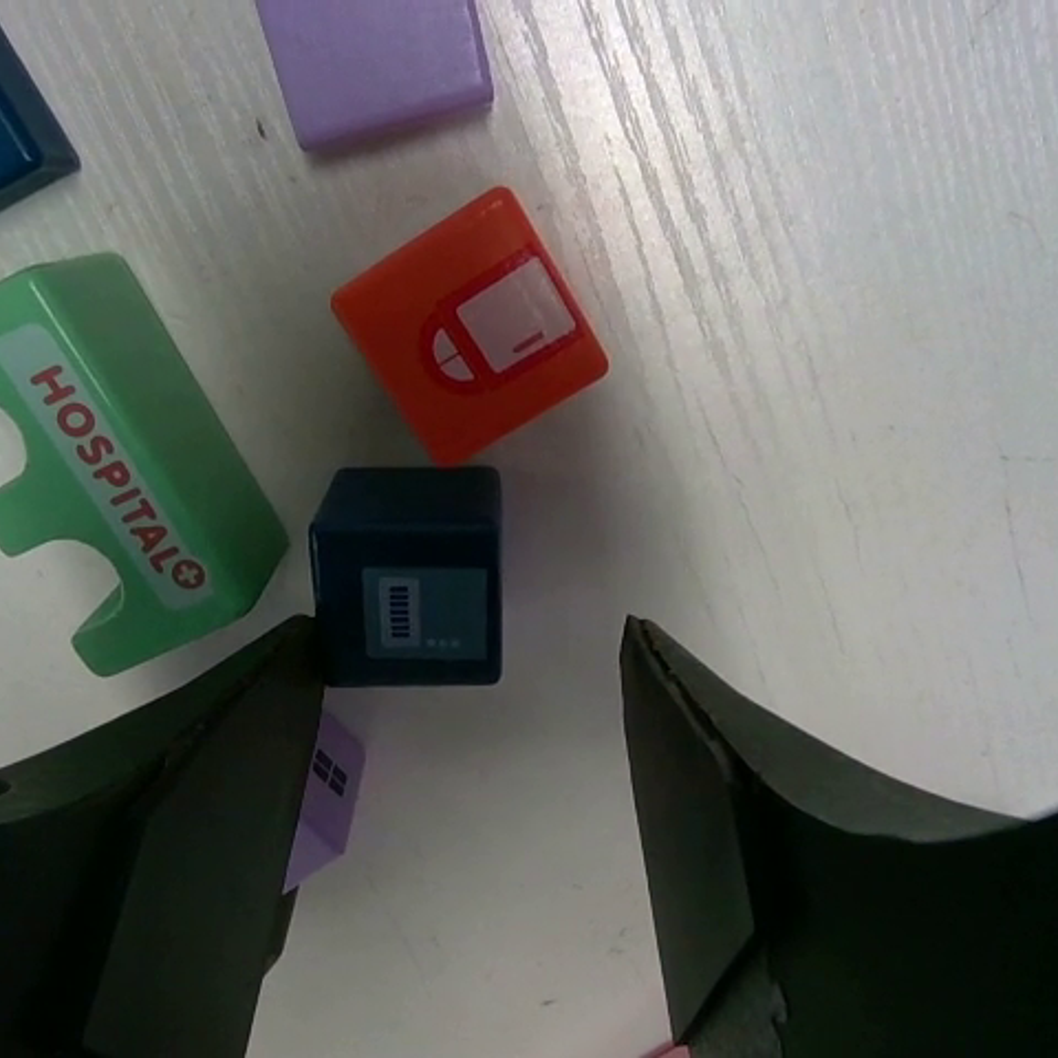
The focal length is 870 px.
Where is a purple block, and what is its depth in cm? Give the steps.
Position in the image: (366, 67)
Opposite edges: (278, 78), (479, 35)
Apparent span = √((479 - 278)² + (78 - 35)²) = 206 px
Real span ≈ 2.9 cm
Depth = focal length · real span / apparent span = 870 · 2.9 / 206 = 12.2 cm
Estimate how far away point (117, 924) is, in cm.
7.1
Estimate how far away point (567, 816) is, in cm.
19.0
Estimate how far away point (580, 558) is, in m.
0.167
